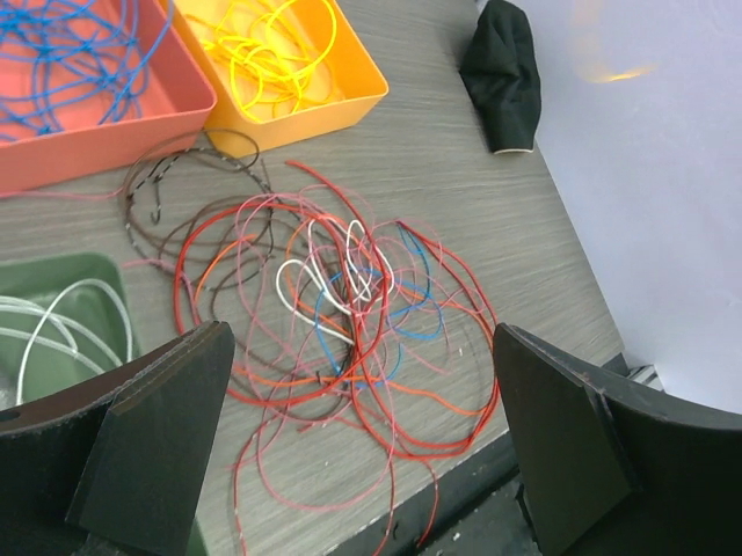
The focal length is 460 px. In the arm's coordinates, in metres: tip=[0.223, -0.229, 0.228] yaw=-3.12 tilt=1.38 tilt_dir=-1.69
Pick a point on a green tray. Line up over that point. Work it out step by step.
Green tray: at (37, 280)
Where the gripper would land: (185, 422)
Gap right in the picture ≈ -0.102 m
Gap up in the picture ≈ 0.066 m
Picture right, in the arm's axes = (cos(yaw), sin(yaw)) = (cos(-3.12), sin(-3.12)) = (-1.000, -0.022)
Picture up, in the arm's axes = (-sin(yaw), cos(yaw)) = (0.022, -1.000)
Move = gap right × picture right + gap up × picture up = -0.102 × (-1.000, -0.022) + 0.066 × (0.022, -1.000) = (0.103, -0.064) m
Target = tip + move = (0.223, -0.229) + (0.103, -0.064) = (0.326, -0.293) m
Length of the move = √(0.103² + (-0.064)²) = 0.121 m
Lined up before moving (within 0.02 m)? 0.121 ≥ 0.02, so no
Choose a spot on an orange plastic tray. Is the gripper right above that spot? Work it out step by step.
Orange plastic tray: at (179, 99)
Where the gripper would land: (185, 422)
Gap right in the picture ≈ -0.053 m
Gap up in the picture ≈ 0.241 m
Picture right, in the arm's axes = (cos(yaw), sin(yaw)) = (cos(-3.12), sin(-3.12)) = (-1.000, -0.022)
Picture up, in the arm's axes = (-sin(yaw), cos(yaw)) = (0.022, -1.000)
Move = gap right × picture right + gap up × picture up = -0.053 × (-1.000, -0.022) + 0.241 × (0.022, -1.000) = (0.058, -0.240) m
Target = tip + move = (0.223, -0.229) + (0.058, -0.240) = (0.281, -0.469) m
Length of the move = √(0.058² + (-0.240)²) = 0.247 m
Lined up (within 0.02 m)? 0.247 ≥ 0.02, so no
